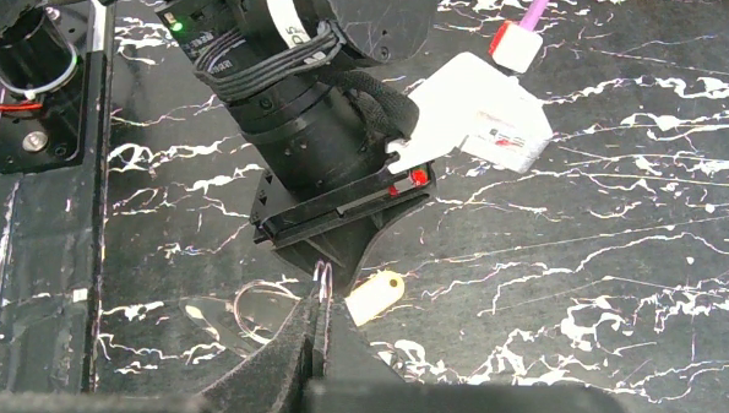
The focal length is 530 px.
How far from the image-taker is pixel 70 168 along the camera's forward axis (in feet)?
1.383

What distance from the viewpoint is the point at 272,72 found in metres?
0.215

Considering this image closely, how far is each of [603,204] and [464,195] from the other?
0.101 meters

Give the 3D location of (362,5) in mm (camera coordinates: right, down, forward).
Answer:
(-1, -64, 176)

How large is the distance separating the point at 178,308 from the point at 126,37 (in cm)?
28.0

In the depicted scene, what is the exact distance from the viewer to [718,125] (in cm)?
43.3

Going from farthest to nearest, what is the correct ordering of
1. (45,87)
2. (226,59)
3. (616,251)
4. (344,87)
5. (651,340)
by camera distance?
(45,87) > (616,251) > (651,340) > (344,87) > (226,59)

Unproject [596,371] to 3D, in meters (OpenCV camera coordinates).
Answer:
(0.147, 0.105, 0.335)

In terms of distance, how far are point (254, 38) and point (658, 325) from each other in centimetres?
31.1

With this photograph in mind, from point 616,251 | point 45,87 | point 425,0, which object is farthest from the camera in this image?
point 45,87

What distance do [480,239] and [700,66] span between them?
259 mm

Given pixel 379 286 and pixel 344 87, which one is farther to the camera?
pixel 379 286

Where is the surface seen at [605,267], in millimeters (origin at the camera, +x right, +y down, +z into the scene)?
(168, 43, 372)

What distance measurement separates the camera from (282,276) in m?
0.372

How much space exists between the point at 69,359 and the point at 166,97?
228 millimetres

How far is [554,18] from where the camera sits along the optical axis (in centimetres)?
49.6

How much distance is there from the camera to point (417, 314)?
0.355 metres

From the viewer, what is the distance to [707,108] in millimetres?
443

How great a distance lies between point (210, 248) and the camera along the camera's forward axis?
38.3 centimetres

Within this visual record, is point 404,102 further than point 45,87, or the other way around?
point 45,87

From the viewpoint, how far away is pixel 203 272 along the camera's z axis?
372 millimetres

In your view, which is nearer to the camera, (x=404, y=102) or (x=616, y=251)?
(x=404, y=102)

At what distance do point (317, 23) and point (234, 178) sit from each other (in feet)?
0.818
